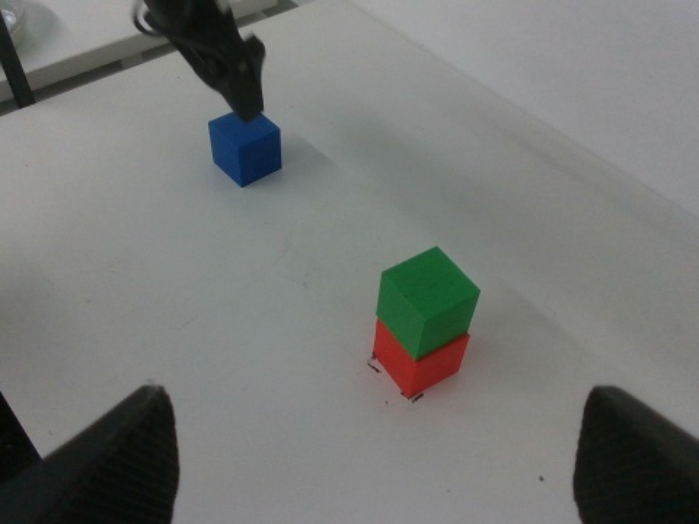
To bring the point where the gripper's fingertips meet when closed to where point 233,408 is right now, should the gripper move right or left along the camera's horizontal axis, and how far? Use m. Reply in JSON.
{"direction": "left", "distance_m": 0.091}

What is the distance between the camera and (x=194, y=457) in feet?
1.512

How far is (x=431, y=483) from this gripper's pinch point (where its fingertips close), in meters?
0.370

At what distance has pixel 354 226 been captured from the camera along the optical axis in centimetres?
63.0

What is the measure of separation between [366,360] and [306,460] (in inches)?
3.84

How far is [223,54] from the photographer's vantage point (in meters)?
0.496

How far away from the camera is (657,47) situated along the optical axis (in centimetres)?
61.9

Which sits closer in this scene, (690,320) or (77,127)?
(690,320)

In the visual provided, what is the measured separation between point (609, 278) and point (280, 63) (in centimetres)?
45.6

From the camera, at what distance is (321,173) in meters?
0.676

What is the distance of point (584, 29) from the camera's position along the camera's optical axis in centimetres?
66.5

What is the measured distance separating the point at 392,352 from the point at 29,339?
0.936ft

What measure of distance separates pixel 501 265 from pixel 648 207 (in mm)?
193

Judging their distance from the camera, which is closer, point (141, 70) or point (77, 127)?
point (77, 127)

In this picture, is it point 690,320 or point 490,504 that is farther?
point 690,320

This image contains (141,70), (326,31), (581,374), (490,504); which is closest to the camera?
(490,504)

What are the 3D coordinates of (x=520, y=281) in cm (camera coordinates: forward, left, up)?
(60.2, -15.5, -1.8)

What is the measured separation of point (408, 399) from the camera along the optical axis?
1.663ft

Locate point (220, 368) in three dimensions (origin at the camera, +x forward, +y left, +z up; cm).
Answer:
(51.0, 10.1, -8.3)

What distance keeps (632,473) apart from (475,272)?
510 mm

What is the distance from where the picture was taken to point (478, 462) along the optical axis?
0.478m

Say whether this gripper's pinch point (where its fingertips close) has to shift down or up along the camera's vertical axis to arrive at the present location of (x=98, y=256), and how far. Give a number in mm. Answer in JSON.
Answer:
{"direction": "up", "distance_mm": 37}

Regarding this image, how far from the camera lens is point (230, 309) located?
549 millimetres

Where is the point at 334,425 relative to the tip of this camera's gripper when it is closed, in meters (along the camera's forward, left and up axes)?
(0.368, 0.016, -0.089)

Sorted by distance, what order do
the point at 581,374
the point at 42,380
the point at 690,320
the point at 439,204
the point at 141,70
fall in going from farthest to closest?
the point at 141,70, the point at 439,204, the point at 690,320, the point at 581,374, the point at 42,380

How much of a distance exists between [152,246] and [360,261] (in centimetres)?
18.8

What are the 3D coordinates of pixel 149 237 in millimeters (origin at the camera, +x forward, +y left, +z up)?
(596, 183, 22)
